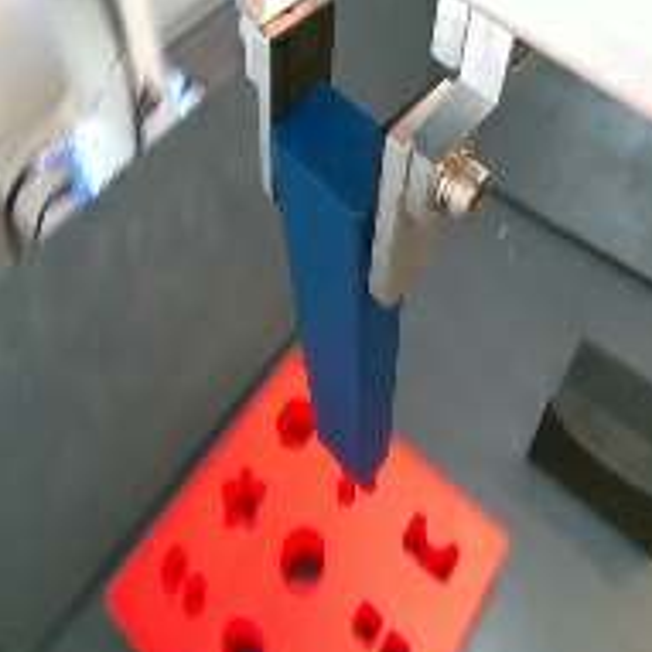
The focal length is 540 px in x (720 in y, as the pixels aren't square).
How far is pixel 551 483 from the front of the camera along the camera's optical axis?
1.645 feet

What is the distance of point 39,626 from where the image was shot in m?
0.438

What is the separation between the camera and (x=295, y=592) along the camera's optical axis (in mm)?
412

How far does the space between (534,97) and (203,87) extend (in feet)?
1.492

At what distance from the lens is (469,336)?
58.5 centimetres

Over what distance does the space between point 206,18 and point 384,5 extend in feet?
1.582

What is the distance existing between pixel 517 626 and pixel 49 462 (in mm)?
405

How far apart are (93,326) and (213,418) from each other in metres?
0.132

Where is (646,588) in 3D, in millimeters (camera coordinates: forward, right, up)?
(454, 269, -165)

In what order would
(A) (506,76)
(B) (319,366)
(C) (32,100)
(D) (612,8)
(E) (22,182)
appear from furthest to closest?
(C) (32,100), (E) (22,182), (B) (319,366), (A) (506,76), (D) (612,8)

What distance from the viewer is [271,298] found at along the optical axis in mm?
570

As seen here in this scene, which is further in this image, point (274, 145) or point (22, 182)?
point (22, 182)

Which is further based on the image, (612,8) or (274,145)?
(274,145)

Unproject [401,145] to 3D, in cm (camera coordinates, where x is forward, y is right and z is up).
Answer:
(10.8, 1.5, 2.7)

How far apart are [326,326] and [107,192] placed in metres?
0.375

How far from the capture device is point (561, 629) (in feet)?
1.444

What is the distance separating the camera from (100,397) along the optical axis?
47.1 cm

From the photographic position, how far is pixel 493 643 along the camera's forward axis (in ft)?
1.433

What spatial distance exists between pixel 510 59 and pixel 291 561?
1.334ft

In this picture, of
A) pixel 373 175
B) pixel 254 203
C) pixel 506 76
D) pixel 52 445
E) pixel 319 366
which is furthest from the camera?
pixel 254 203

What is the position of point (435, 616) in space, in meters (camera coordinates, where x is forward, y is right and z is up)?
(0.400, 0.081, -0.162)

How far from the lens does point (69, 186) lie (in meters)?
0.685

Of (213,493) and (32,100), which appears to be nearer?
(213,493)
